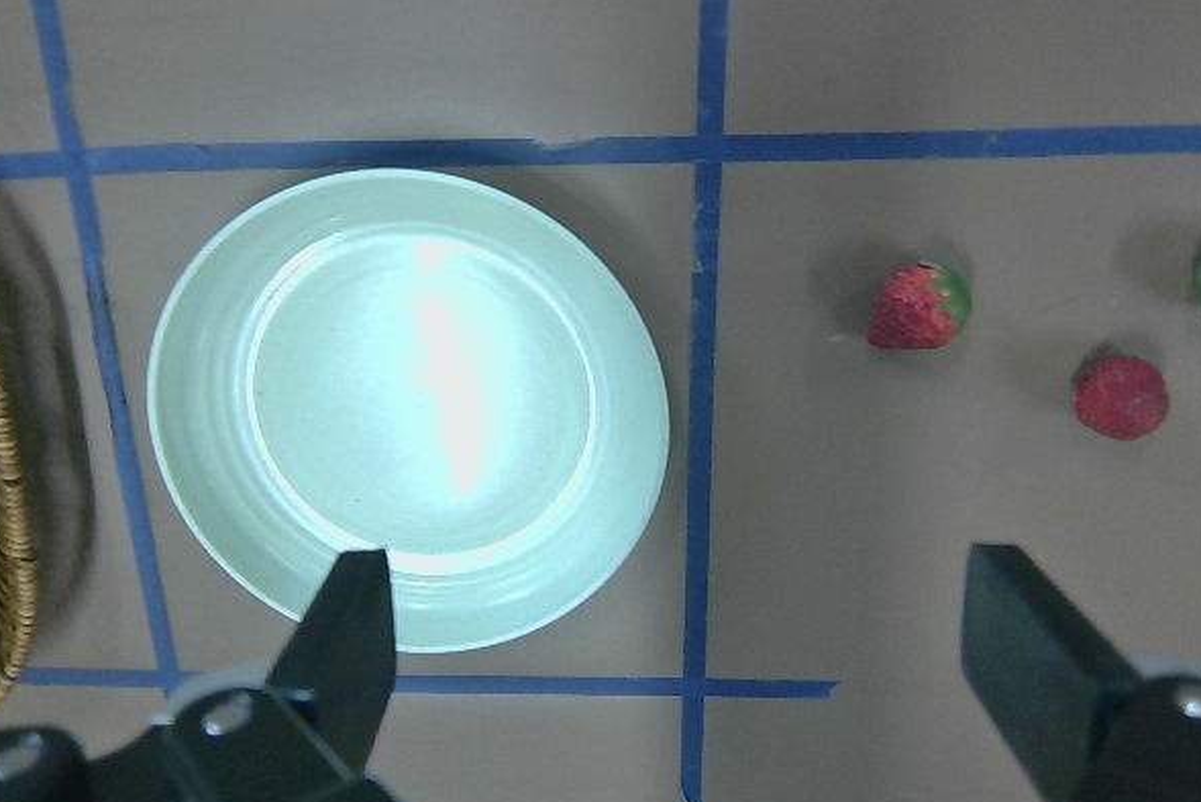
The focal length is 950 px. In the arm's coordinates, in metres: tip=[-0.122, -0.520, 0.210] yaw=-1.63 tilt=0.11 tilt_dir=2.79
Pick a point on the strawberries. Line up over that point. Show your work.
Strawberries: pixel (920, 307)
Spot straight below the gripper: (666, 274)
Error right in the picture: about 0.088 m
Error up in the picture: about -0.006 m
Picture right, in the arm's axes = (cos(yaw), sin(yaw)) = (cos(-1.63), sin(-1.63)) = (-0.059, -0.998)
Picture up, in the arm's axes = (-sin(yaw), cos(yaw)) = (0.998, -0.059)
Move = error right * picture right + error up * picture up = 0.088 * (-0.059, -0.998) + (-0.006) * (0.998, -0.059) = (-0.011, -0.087) m
Goal = tip + move = (-0.122, -0.520) + (-0.011, -0.087) = (-0.133, -0.607) m
Distance to move = sqrt((-0.011)^2 + (-0.087)^2) = 0.088 m
Lined up before moving (within 0.02 m)? 0.088 >= 0.02, so no
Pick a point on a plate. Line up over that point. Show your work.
Plate: pixel (410, 403)
Spot straight below the gripper: (666, 274)
Error right in the picture: about -0.099 m
Error up in the picture: about -0.050 m
Picture right, in the arm's axes = (cos(yaw), sin(yaw)) = (cos(-1.63), sin(-1.63)) = (-0.059, -0.998)
Picture up, in the arm's axes = (-sin(yaw), cos(yaw)) = (0.998, -0.059)
Move = error right * picture right + error up * picture up = -0.099 * (-0.059, -0.998) + (-0.050) * (0.998, -0.059) = (-0.044, 0.102) m
Goal = tip + move = (-0.122, -0.520) + (-0.044, 0.102) = (-0.166, -0.418) m
Distance to move = sqrt((-0.044)^2 + 0.102^2) = 0.111 m
Lined up before moving (within 0.02 m)? 0.111 >= 0.02, so no
